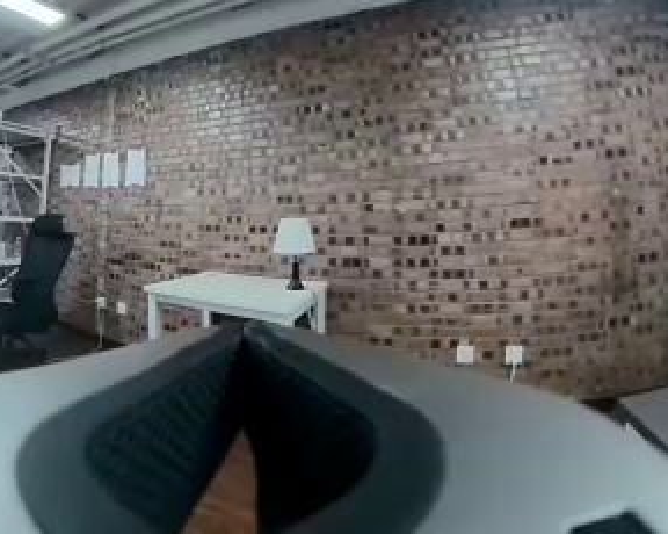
Depth of the spot at column 420, row 286 from the viewer, in feet? A rough figure will do. Format: JSON
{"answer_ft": 6}
How far away from the viewer does the spot at column 124, row 35 sit, in feet? A rough figure will do. Format: JSON
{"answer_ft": 6}
The spot at column 135, row 54 and the spot at column 465, row 170: which is further from the camera? Format: JSON
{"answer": "spot at column 135, row 54"}
